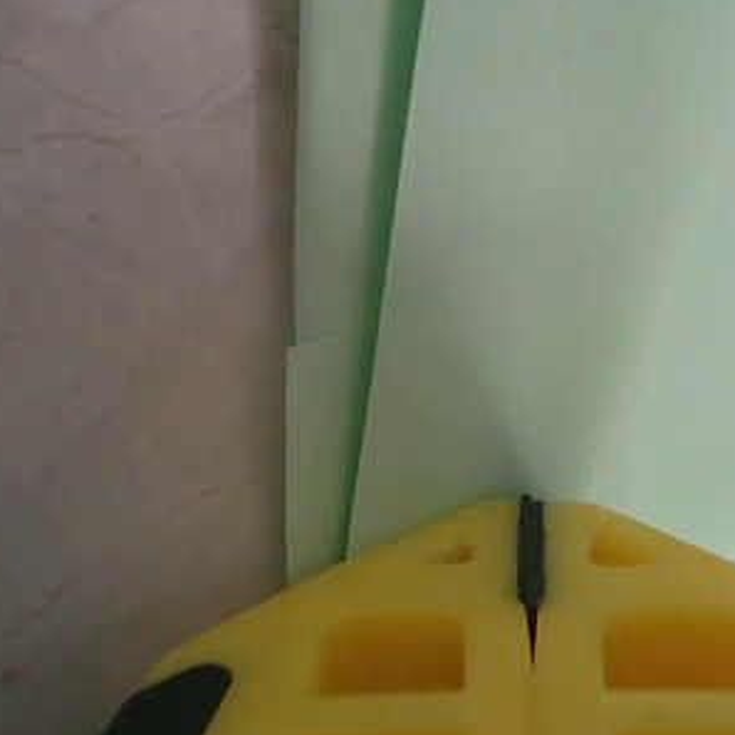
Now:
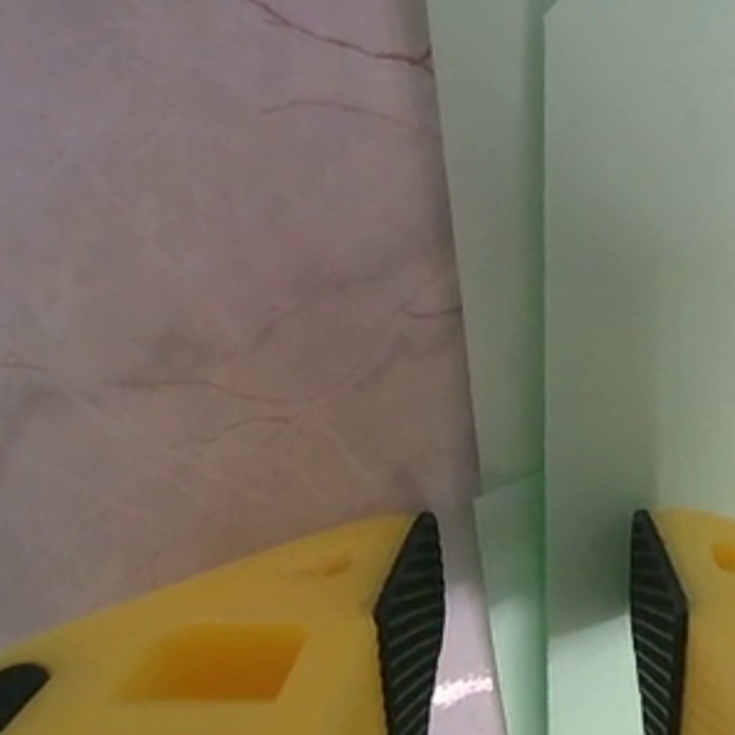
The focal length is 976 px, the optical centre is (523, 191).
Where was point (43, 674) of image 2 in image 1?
on the gripper
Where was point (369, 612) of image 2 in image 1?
on the gripper
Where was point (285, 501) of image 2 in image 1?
[100, 266]
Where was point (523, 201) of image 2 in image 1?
out of view
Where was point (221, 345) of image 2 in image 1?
[48, 13]
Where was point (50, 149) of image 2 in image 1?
out of view
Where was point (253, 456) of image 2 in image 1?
[67, 190]
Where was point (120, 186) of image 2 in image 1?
out of view
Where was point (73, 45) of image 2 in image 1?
out of view
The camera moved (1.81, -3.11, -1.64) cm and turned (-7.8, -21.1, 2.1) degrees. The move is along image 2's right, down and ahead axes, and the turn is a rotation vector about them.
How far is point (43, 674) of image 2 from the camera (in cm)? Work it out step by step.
Same point in image 1: it moves with the camera, so can't triangulate
Depth by eye ≈ 6.2 cm
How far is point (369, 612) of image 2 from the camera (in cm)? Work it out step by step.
Same point in image 1: it moves with the camera, so can't triangulate
Depth by eye ≈ 7.0 cm
